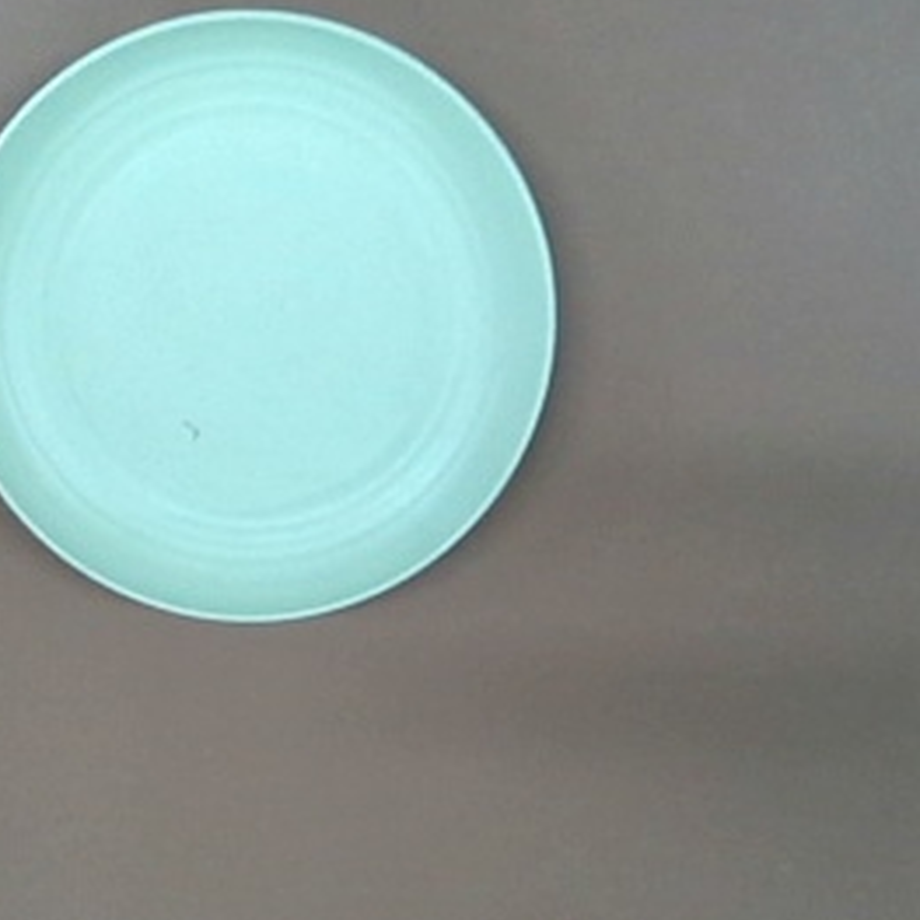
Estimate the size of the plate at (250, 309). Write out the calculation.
Physical span ≈ 22.4 cm
Edge pixels: (33, 99), (463, 530)
Span in pixels = √((463 − 33)² + (530 − 99)²) = 609 px
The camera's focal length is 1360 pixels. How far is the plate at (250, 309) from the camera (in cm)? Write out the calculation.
Distance = focal length × physical span / span in pixels = 1360 × 22.4 / 609 = 50.0 cm
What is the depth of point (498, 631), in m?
0.545
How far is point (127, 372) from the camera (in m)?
0.520
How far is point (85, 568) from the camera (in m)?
0.520
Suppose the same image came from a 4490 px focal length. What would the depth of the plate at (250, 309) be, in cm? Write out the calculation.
Distance = focal length × physical span / span in pixels = 4490 × 22.4 / 609 = 165.1 cm
